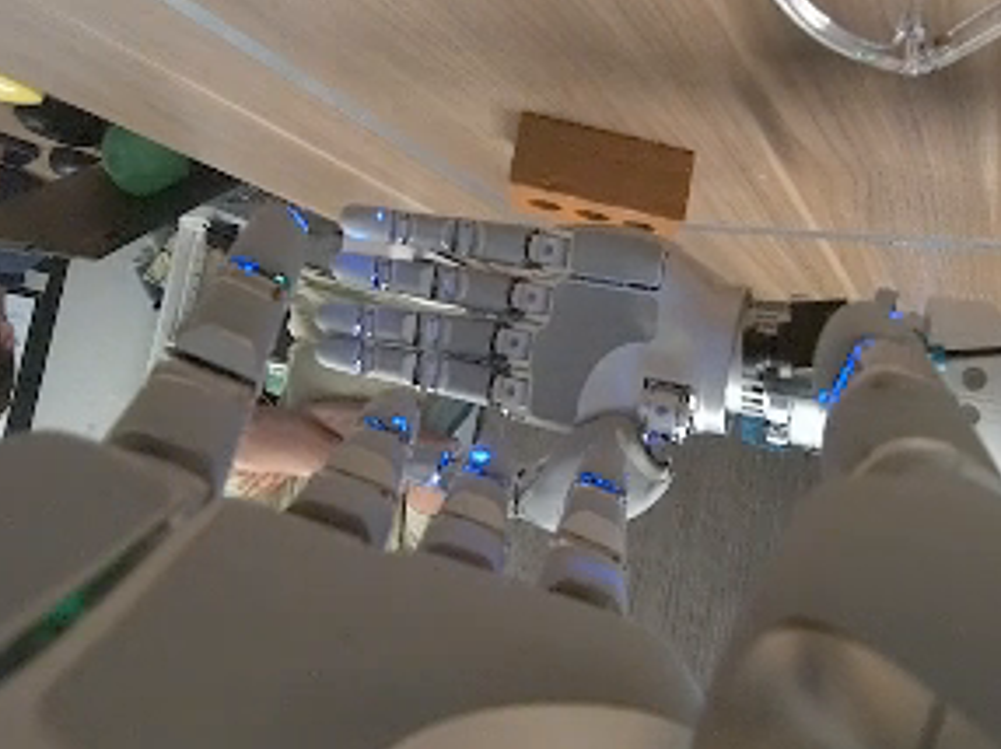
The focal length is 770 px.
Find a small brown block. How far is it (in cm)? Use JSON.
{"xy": [589, 176], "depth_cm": 42.5}
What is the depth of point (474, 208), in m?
0.653
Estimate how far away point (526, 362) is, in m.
0.350
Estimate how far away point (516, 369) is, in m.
0.352
